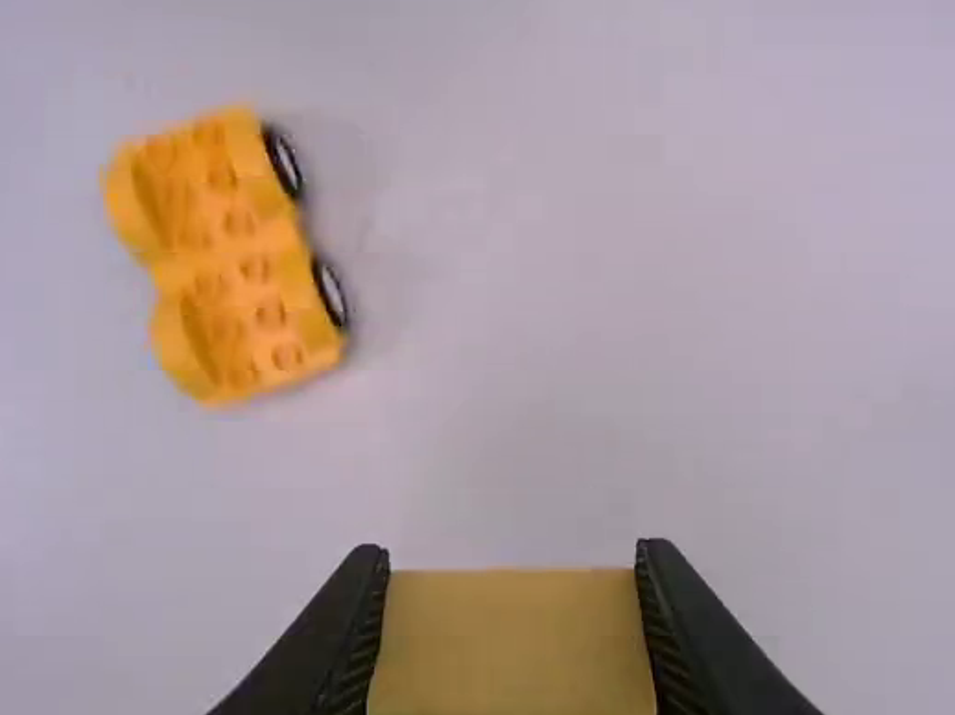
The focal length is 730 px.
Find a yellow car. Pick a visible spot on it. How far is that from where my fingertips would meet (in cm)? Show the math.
Where the fingertips would meet: at (523, 585), depth ~ 9.5 cm
Yellow car: at (251, 316), depth ~ 23.3 cm
Ahead = object depth - fingertip depth = 23.3 - 9.5 = 13.8 cm
Right of the fingertips ~ -8.7 cm
Down from the fingertips ~ -3.6 cm
Distance = sqrt(ahead**2 + right**2 + down**2) = sqrt(13.8**2 + (-8.7)**2 + (-3.6)**2) = 16.7 cm
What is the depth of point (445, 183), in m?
0.259
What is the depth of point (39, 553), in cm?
25.1
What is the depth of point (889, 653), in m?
0.264
